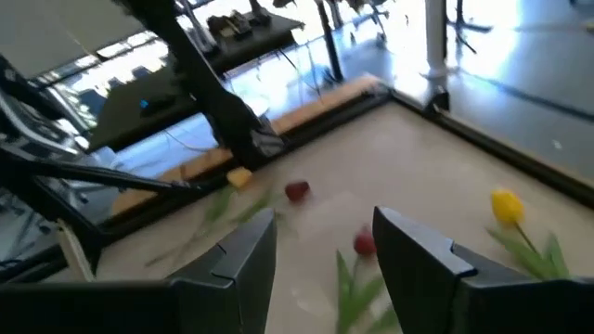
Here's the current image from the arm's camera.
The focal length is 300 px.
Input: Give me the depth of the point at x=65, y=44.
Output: That's 253 cm.
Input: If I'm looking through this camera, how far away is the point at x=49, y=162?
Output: Close to 52 cm.
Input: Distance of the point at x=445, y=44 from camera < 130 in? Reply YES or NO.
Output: YES
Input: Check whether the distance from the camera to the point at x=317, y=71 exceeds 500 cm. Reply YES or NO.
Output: NO
